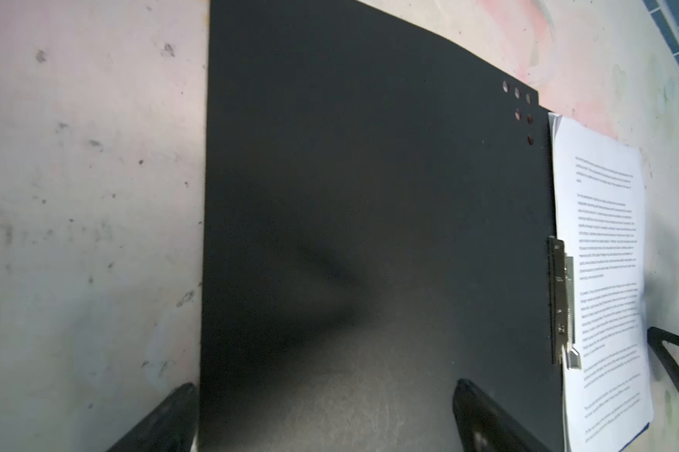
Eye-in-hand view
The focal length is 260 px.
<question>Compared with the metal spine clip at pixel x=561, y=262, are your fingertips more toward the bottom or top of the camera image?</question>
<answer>The fingertips are closer to the bottom edge than the metal spine clip at pixel x=561, y=262.</answer>
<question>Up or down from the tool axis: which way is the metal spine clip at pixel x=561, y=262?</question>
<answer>Shift down.</answer>
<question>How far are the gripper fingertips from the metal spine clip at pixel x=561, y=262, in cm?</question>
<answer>Close to 24.1 centimeters.</answer>
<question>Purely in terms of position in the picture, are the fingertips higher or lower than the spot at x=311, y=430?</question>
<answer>The fingertips are higher in the picture.</answer>
